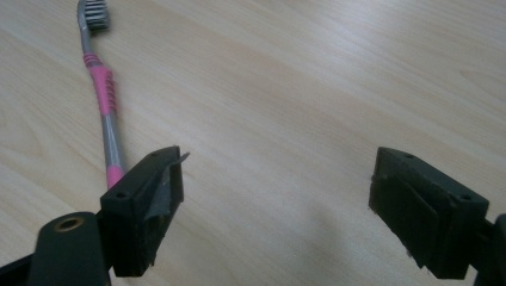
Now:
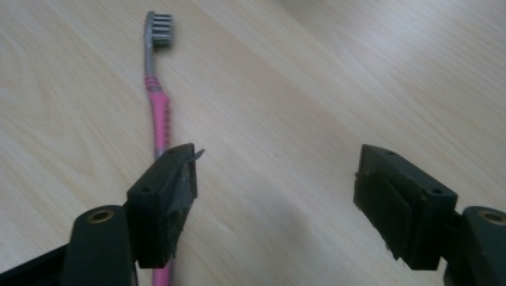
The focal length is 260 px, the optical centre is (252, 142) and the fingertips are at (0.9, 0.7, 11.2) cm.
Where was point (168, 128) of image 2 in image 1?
[113, 97]
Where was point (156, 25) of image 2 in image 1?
[89, 9]
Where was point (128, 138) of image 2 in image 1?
[75, 115]
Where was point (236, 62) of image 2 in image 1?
[177, 33]
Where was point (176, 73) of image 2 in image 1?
[116, 50]
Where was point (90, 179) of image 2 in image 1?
[40, 159]
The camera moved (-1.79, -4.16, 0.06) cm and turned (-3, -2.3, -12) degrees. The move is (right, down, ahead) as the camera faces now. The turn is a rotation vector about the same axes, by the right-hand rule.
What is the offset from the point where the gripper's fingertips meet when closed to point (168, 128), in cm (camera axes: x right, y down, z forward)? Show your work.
Same point in image 1: (113, 97)
Lens distortion: small
With the camera's turn undone = (113, 97) rotated by (3, 2.3, 12) degrees = (138, 57)
Shift in y = 57 − 128 = -71 px
Pixels from centre = 57 − 142 = -85 px
Depth = (focal length × move down − pixels from centre × move ahead) / shift = (260 × (-4.16) − (-85) × 0.06) / (-71) = (-1081.6 − (-5.1)) / (-71) = -1076.5 / (-71) = 15.2 cm
Right of the camera = (x − centre x) × depth / focal length = (168 − 252) × 15.2 / 260 = -4.9 cm
Down from the camera = (y − centre y) × depth / focal length = (128 − 142) × 15.2 / 260 = -0.8 cm
From the fingertips = (right, down, depth) − fingertips = (-4.9, -0.8, 15.2) − (0.9, 0.7, 11.2) = (-5.8, -1.5, 4.0) cm
Would the fingertips close on that exact spot? no
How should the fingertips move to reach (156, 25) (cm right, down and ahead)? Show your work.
Same point in image 1: (89, 9)
Lens distortion: small
With the camera's turn undone = (89, 9) rotated by (3, 2.3, 12) degrees = (131, -36)
Shift in y = -36 − 25 = -61 px
Pixels from centre = -36 − 142 = -178 px
Depth = (focal length × move down − pixels from centre × move ahead) / shift = (260 × (-4.16) − (-178) × 0.06) / (-61) = (-1081.6 − (-10.68)) / (-61) = -1070.92 / (-61) = 17.6 cm
Right of the camera = (x − centre x) × depth / focal length = (156 − 252) × 17.6 / 260 = -6.5 cm
Down from the camera = (y − centre y) × depth / focal length = (25 − 142) × 17.6 / 260 = -7.9 cm
From the fingertips = (right, down, depth) − fingertips = (-6.5, -7.9, 17.6) − (0.9, 0.7, 11.2) = (-7.4, -8.6, 6.4) cm
Would the fingertips close on that exact spot? no
